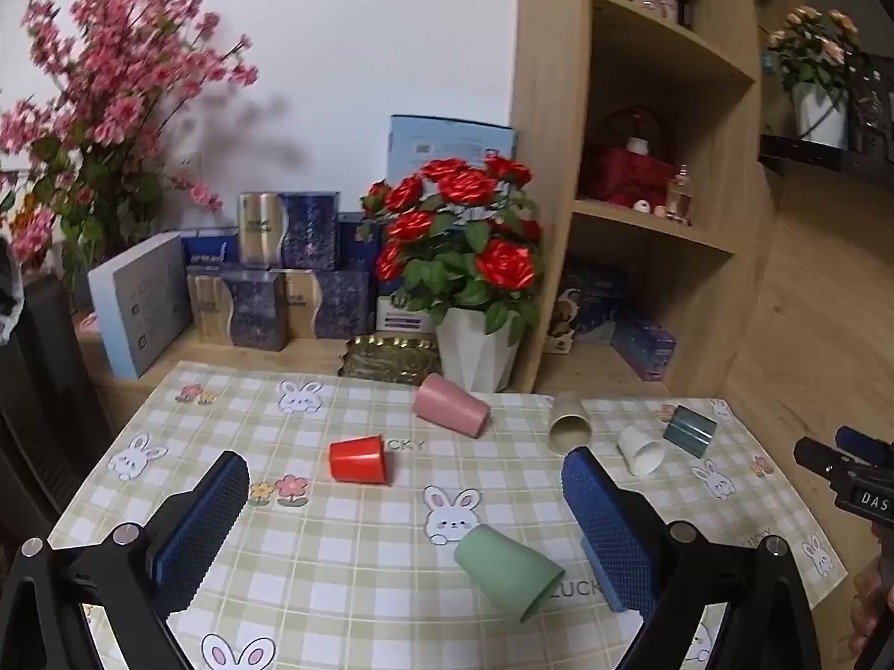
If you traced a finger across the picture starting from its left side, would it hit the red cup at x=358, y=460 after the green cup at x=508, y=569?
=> No.
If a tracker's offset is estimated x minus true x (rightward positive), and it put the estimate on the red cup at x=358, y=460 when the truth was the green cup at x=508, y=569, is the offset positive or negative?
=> Negative.
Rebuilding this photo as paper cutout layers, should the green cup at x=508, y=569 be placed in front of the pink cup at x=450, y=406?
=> Yes.
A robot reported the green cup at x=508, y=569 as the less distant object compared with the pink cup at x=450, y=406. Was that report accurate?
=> Yes.
